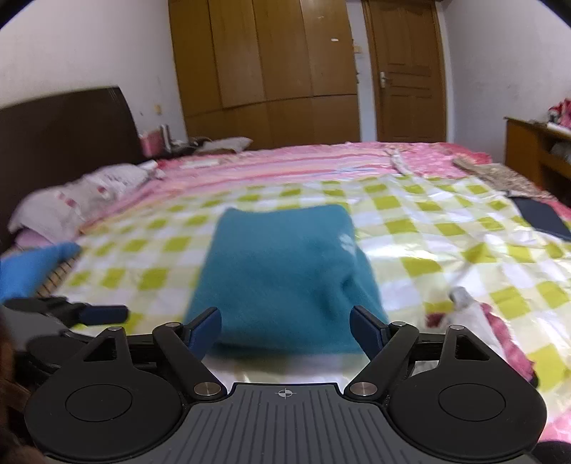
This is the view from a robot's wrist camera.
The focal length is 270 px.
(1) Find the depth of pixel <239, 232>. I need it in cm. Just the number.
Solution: 37
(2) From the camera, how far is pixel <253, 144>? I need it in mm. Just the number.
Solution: 2346
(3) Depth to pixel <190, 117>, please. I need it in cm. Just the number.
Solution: 226
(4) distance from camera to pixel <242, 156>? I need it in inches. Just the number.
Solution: 52
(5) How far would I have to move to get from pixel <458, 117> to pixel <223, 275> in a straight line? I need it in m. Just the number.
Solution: 3.27
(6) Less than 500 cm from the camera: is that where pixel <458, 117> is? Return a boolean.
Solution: true
